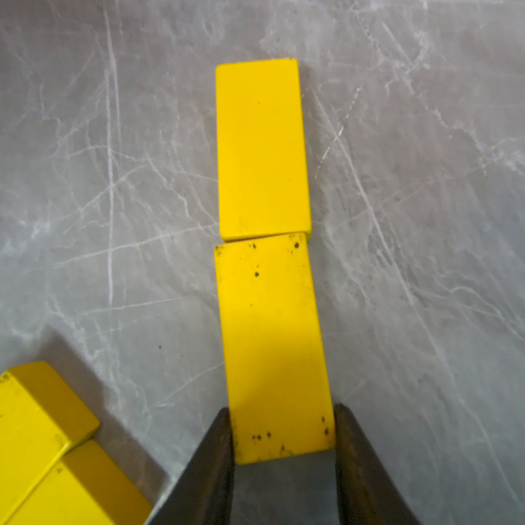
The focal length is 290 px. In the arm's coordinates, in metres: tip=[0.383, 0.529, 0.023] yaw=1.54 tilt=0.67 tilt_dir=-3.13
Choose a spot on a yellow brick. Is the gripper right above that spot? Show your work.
Yellow brick: at (271, 346)
Going straight down, the gripper lands at: (287, 424)
Gap right in the image ≈ -0.005 m
Gap up in the image ≈ 0.024 m
Image right, in the arm's axes = (cos(yaw), sin(yaw)) = (cos(1.54), sin(1.54)) = (0.031, 1.000)
Image up, in the arm's axes = (-sin(yaw), cos(yaw)) = (-1.000, 0.031)
Move = gap right × image right + gap up × image up = -0.005 × (0.031, 1.000) + 0.024 × (-1.000, 0.031) = (-0.024, -0.004) m
Target = tip + move = (0.383, 0.529) + (-0.024, -0.004) = (0.359, 0.525) m
Distance to move = √((-0.024)² + (-0.004)²) = 0.024 m
Lined up (within 0.02 m)? 0.024 ≥ 0.02, so no
